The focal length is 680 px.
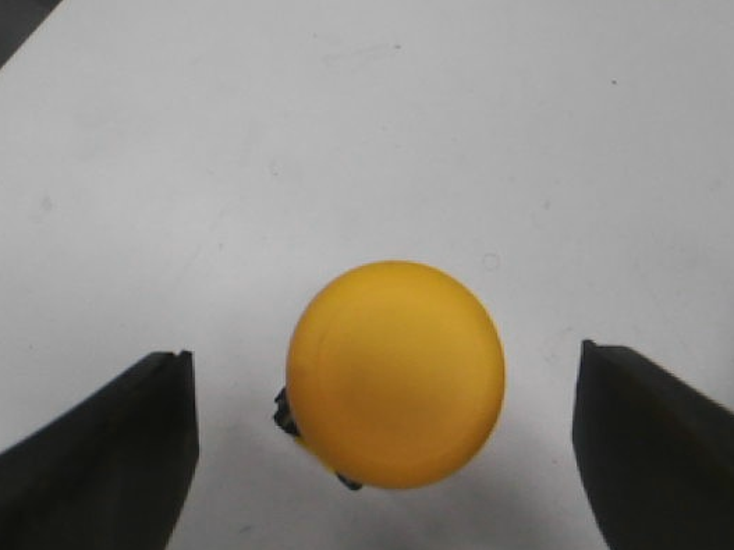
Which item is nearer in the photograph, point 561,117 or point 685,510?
point 685,510

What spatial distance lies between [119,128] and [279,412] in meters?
0.095

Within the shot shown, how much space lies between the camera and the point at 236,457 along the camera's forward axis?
0.186 metres

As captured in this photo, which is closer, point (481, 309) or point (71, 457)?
point (71, 457)

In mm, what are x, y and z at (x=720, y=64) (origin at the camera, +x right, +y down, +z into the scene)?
(120, -72, 227)

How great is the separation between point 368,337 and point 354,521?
0.281ft

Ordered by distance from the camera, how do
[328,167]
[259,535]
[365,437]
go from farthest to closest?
[328,167] → [259,535] → [365,437]

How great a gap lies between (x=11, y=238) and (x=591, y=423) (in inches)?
6.25

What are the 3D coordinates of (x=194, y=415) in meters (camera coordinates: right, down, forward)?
(-0.029, 0.024, 0.119)

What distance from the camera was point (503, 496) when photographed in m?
0.191

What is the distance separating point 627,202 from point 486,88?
2.26 inches

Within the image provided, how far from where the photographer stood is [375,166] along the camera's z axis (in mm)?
207

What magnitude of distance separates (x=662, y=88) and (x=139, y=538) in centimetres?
20.6

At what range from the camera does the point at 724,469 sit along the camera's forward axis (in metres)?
0.078

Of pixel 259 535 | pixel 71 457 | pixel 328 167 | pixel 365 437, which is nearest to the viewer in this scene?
pixel 71 457

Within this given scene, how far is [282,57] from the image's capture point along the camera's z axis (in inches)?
8.31

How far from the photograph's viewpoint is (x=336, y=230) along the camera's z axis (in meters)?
0.201

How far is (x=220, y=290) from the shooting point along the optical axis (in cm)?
19.4

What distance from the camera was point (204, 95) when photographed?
0.206 metres

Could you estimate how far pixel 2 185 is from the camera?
0.194m

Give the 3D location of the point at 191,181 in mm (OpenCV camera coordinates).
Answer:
(-51, -27, 200)

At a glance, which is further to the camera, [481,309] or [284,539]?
[284,539]

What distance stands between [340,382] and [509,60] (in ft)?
0.473
